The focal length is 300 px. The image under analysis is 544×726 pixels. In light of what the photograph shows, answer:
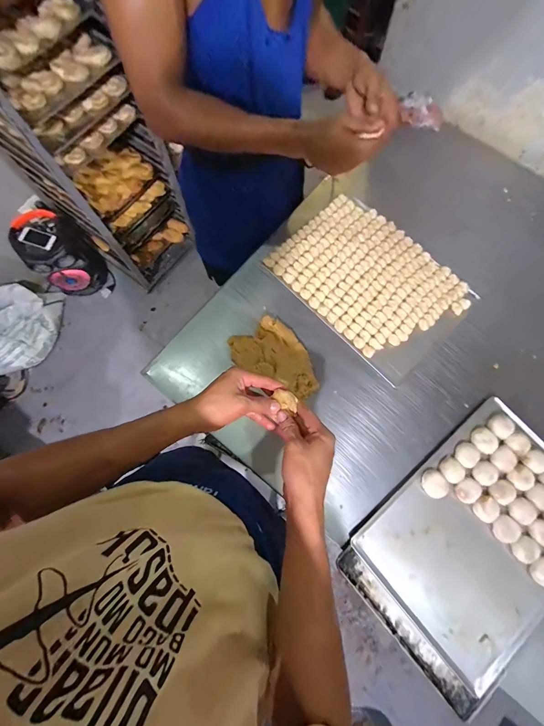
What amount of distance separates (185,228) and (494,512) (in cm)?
177.1

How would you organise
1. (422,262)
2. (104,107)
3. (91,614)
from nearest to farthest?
(91,614), (422,262), (104,107)

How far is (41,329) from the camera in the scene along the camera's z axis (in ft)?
5.35

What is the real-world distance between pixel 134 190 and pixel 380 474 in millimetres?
1480

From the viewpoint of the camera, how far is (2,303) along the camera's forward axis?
1.60m

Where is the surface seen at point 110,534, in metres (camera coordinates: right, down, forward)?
(-0.155, 0.164, 0.290)

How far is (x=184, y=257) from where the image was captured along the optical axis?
6.007ft

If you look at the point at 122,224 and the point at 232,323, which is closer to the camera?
the point at 232,323

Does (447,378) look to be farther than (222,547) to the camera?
Yes

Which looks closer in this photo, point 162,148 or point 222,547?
point 222,547

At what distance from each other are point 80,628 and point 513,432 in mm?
809

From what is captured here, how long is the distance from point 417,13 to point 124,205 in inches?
47.33

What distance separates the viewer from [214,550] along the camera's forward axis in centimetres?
35.5

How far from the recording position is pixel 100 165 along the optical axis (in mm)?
1376

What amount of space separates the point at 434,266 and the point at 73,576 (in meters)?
0.91

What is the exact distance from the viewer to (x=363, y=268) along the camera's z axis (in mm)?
796

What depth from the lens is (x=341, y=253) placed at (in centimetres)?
80.8

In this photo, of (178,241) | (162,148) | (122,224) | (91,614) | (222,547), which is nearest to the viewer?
(91,614)

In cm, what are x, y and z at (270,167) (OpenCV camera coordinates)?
(-0.5, -57.0, 88.3)

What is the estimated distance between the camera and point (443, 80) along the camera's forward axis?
3.022 ft

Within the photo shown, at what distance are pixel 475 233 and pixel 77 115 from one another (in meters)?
1.34

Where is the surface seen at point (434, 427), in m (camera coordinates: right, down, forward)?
(0.374, 0.148, 0.696)

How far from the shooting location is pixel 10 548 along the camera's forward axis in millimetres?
232
